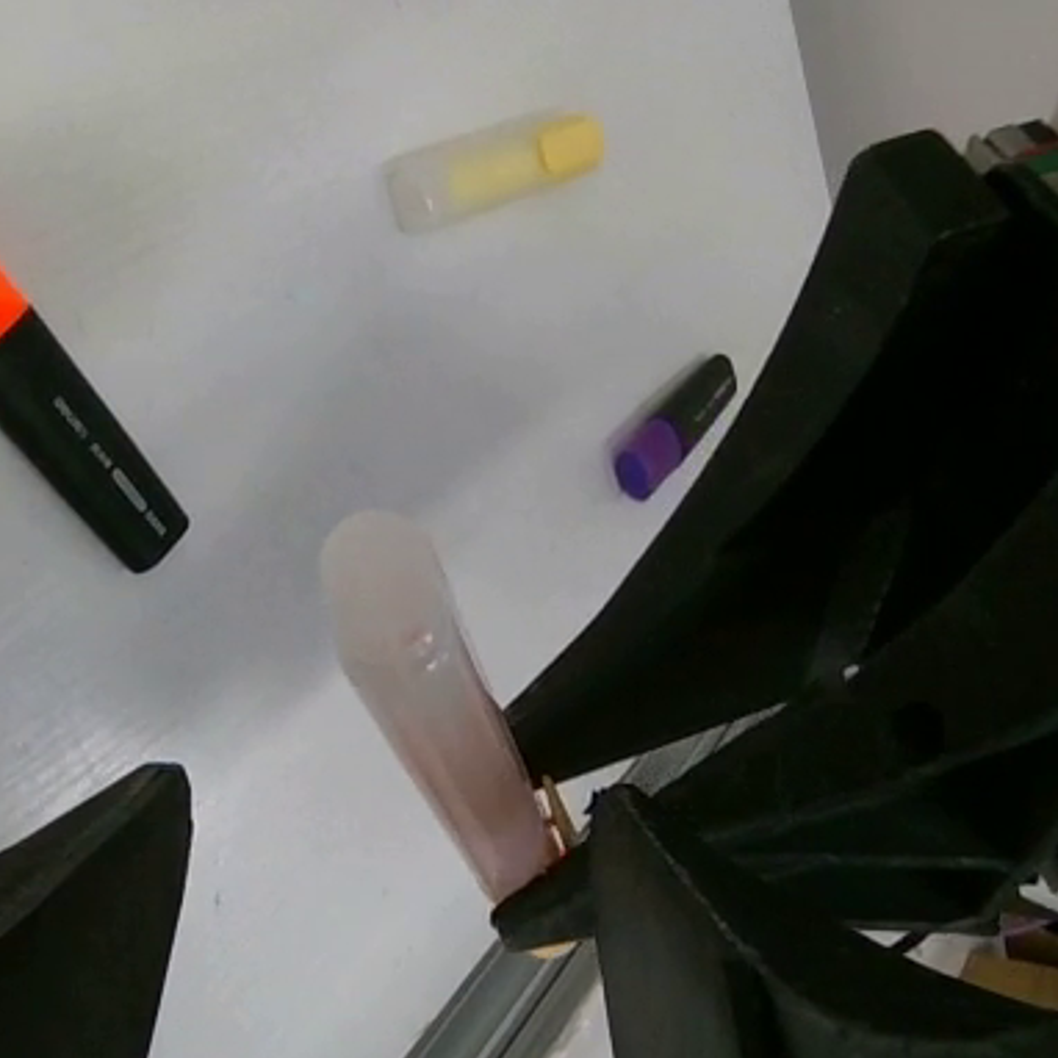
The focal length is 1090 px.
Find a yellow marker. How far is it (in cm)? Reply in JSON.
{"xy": [461, 178], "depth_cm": 39.0}
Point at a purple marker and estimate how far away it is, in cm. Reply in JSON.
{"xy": [663, 441], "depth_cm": 48.6}
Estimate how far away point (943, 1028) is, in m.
0.06
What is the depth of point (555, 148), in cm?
42.0
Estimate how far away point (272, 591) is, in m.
0.35
